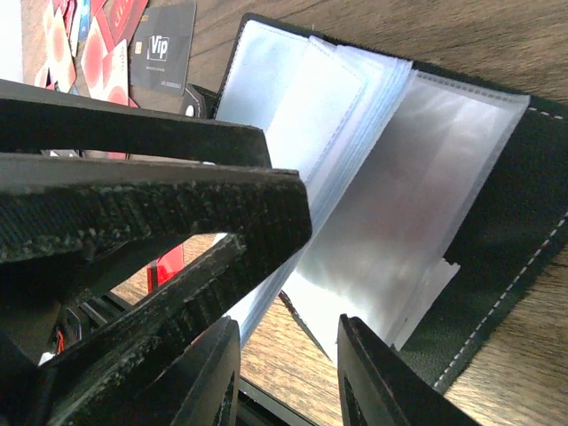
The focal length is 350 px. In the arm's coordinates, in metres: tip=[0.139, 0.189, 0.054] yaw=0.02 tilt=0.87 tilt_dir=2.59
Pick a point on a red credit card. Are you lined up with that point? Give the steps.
Red credit card: pixel (127, 12)
Going straight down, the gripper lands at: (287, 337)
Error right in the image ~ -0.210 m
Error up in the image ~ 0.190 m
Image right, in the arm's axes = (cos(yaw), sin(yaw)) = (cos(0.02), sin(0.02)) = (1.000, 0.020)
Image up, in the arm's axes = (-sin(yaw), cos(yaw)) = (-0.020, 1.000)
Move = error right * image right + error up * image up = -0.210 * (1.000, 0.020) + 0.190 * (-0.020, 1.000) = (-0.214, 0.186) m
New position = tip + move = (0.139, 0.189) + (-0.214, 0.186) = (-0.075, 0.375) m
Distance to move = sqrt((-0.214)**2 + 0.186**2) = 0.284 m
Lined up (within 0.02 m)? 0.284 >= 0.02, so no
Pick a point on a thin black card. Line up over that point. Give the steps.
Thin black card: pixel (162, 35)
Going straight down, the gripper lands at: (287, 337)
Error right in the image ~ -0.154 m
Error up in the image ~ 0.152 m
Image right, in the arm's axes = (cos(yaw), sin(yaw)) = (cos(0.02), sin(0.02)) = (1.000, 0.020)
Image up, in the arm's axes = (-sin(yaw), cos(yaw)) = (-0.020, 1.000)
Move = error right * image right + error up * image up = -0.154 * (1.000, 0.020) + 0.152 * (-0.020, 1.000) = (-0.157, 0.149) m
New position = tip + move = (0.139, 0.189) + (-0.157, 0.149) = (-0.018, 0.338) m
Distance to move = sqrt((-0.157)**2 + 0.149**2) = 0.216 m
Lined up before the move (within 0.02 m)? 0.216 >= 0.02, so no
